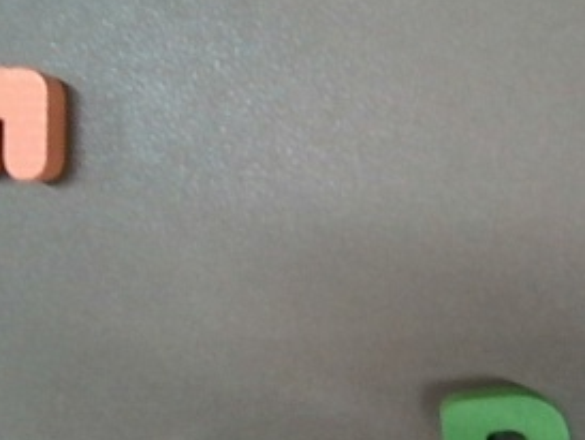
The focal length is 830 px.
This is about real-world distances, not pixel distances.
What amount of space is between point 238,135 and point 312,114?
0.015m

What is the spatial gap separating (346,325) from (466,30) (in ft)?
0.194

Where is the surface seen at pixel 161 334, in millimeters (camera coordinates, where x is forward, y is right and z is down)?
(163, -25, 22)

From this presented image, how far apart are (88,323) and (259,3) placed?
0.069m

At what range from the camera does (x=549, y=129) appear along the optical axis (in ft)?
0.487

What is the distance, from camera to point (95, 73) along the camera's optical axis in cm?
16.4

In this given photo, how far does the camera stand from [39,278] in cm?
16.7

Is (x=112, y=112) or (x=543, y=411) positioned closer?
(x=543, y=411)

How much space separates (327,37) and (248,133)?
0.023m

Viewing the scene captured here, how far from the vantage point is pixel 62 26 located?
0.165 metres

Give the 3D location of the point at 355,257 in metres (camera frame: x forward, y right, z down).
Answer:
(0.156, 0.012, 0.007)

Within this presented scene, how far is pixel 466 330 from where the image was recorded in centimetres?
15.2

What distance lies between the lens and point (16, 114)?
161mm

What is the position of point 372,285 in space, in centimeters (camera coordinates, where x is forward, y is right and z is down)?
(15.5, 1.5, 1.2)

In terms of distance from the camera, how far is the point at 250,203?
0.159 meters

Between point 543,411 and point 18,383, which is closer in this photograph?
point 543,411

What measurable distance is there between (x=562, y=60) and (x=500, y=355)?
5.6 cm

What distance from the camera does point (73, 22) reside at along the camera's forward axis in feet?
0.542

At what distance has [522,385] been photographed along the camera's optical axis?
0.150m

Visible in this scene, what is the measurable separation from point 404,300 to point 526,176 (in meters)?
0.032
